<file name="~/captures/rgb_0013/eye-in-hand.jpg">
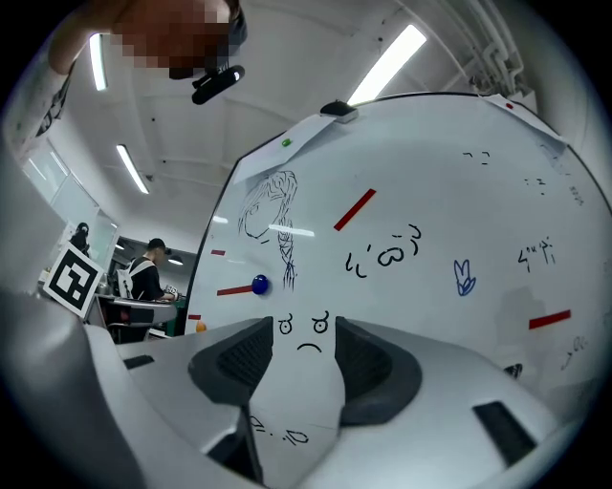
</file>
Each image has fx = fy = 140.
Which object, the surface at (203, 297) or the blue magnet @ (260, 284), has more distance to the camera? The surface at (203, 297).
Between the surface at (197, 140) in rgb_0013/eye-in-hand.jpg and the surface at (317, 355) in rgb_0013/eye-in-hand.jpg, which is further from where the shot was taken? The surface at (197, 140) in rgb_0013/eye-in-hand.jpg.
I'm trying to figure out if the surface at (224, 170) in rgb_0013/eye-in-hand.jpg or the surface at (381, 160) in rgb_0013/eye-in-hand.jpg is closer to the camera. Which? The surface at (381, 160) in rgb_0013/eye-in-hand.jpg.
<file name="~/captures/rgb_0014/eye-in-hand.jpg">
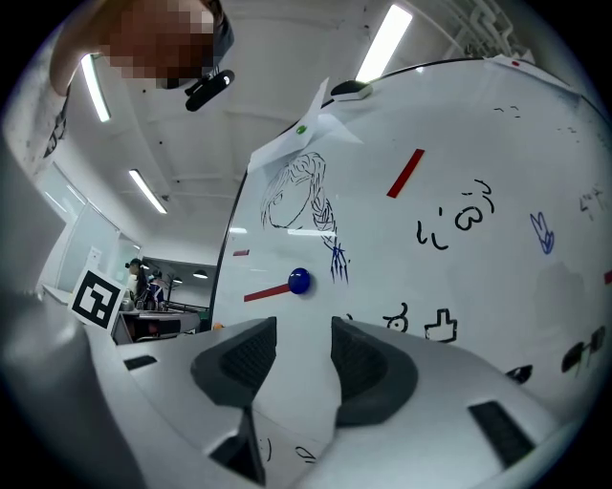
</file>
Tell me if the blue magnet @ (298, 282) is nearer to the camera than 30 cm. Yes.
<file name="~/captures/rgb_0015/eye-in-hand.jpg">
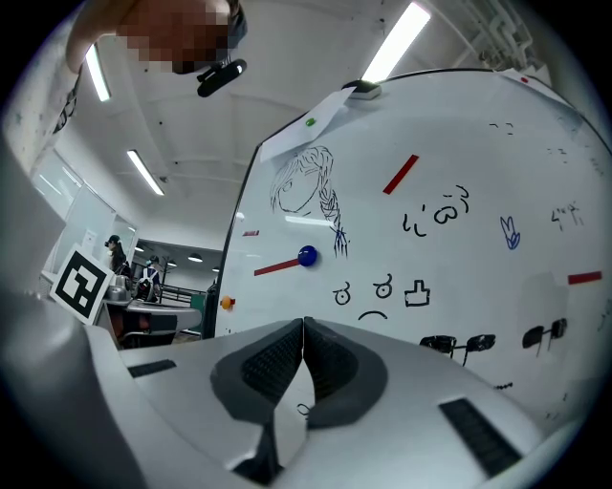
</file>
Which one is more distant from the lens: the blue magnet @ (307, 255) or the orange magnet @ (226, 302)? The orange magnet.
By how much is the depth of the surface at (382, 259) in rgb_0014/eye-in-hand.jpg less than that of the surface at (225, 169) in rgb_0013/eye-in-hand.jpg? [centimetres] 241.1 cm.
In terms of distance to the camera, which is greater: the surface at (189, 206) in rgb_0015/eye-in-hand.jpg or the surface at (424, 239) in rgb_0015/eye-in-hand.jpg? The surface at (189, 206) in rgb_0015/eye-in-hand.jpg.
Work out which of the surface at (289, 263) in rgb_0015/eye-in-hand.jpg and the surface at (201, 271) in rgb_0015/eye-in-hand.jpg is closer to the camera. The surface at (289, 263) in rgb_0015/eye-in-hand.jpg.
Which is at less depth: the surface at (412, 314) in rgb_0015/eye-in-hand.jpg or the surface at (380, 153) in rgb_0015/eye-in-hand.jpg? The surface at (412, 314) in rgb_0015/eye-in-hand.jpg.
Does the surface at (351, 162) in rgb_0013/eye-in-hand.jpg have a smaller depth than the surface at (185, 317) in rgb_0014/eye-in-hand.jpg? No.
